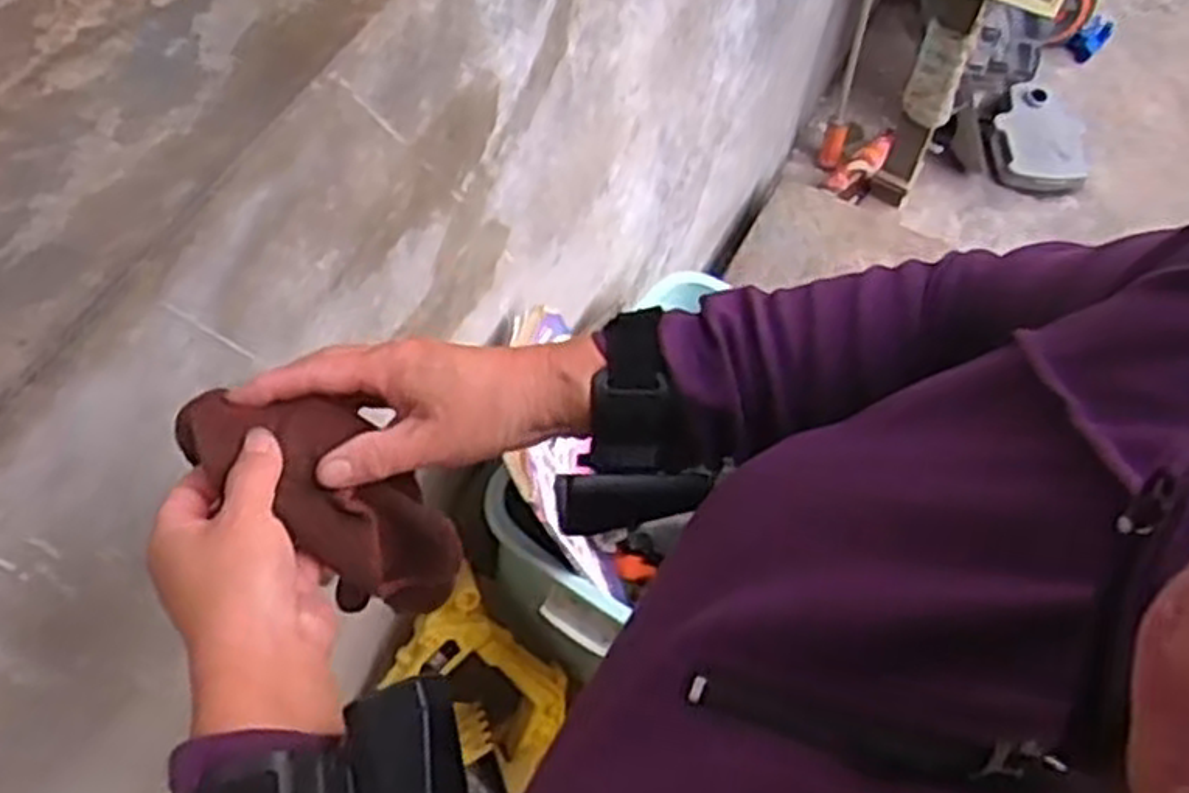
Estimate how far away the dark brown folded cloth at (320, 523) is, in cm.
48.5
